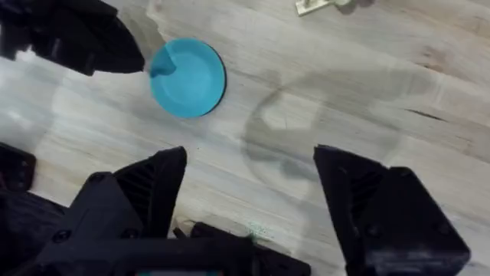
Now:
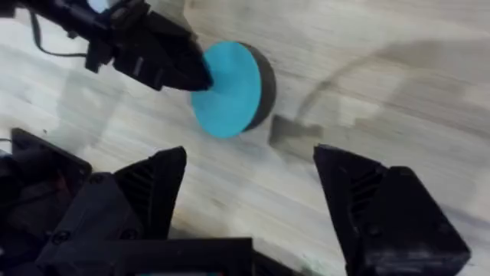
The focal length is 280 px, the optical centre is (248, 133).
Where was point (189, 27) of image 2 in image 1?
[153, 26]
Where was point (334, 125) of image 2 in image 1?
[276, 115]
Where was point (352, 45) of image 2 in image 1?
[290, 54]
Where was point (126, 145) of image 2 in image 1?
[79, 134]
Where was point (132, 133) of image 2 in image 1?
[87, 122]
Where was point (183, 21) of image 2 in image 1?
[148, 20]
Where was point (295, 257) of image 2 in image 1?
[242, 226]
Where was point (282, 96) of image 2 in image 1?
[236, 90]
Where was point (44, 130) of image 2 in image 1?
out of view
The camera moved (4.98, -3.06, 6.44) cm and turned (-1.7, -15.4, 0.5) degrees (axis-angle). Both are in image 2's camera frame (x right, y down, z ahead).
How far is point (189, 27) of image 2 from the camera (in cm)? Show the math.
Same point in image 1: (153, 26)
Lens distortion: small
Corrected for the turn = (153, 26) rotated by (1.7, 15.4, -0.5) degrees = (230, 23)
Disparity in x = 230 - 189 = 41 px
Pixels from centre = 230 - 248 = -18 px
Depth = (focal length * move right - pixels from centre * move ahead) / disparity = (280 * 4.98 - (-18) * 6.44) / 41 = (1394.4 - (-115.92)) / 41 = 1510.32 / 41 = 36.8 cm
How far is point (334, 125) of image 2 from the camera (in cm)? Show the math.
Same point in image 1: (276, 115)
Lens distortion: small
Corrected for the turn = (276, 115) rotated by (1.7, 15.4, -0.5) degrees = (356, 105)
Disparity in x = 356 - 334 = 22 px
Pixels from centre = 356 - 248 = 108 px
Depth = (focal length * move right - pixels from centre * move ahead) / disparity = (280 * 4.98 - 108 * 6.44) / 22 = (1394.4 - 695.52) / 22 = 698.88 / 22 = 31.8 cm
